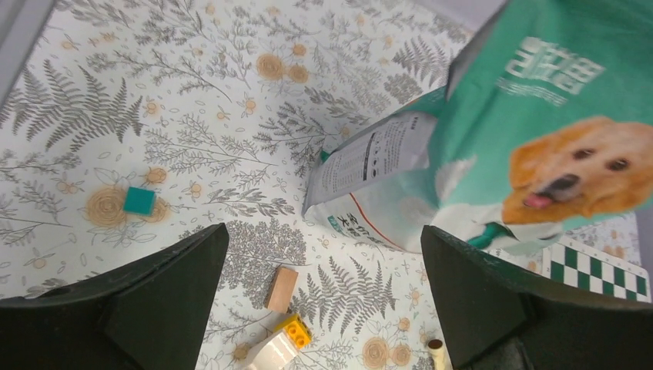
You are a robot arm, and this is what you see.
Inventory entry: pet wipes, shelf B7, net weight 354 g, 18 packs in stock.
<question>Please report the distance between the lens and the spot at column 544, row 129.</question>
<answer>Depth: 0.219 m.</answer>
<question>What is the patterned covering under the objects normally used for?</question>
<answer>Covering and protecting a table</answer>
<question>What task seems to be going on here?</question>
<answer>Handling a bag on a table</answer>
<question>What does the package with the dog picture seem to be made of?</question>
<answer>It seems to be made of flexible, shiny plastic.</answer>
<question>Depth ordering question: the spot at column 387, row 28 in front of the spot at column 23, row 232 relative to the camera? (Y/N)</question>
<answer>N</answer>
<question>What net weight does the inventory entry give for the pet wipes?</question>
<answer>The entry gives a net weight of 354 g.</answer>
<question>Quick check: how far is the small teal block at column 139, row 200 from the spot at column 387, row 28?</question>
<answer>About 0.465 m apart.</answer>
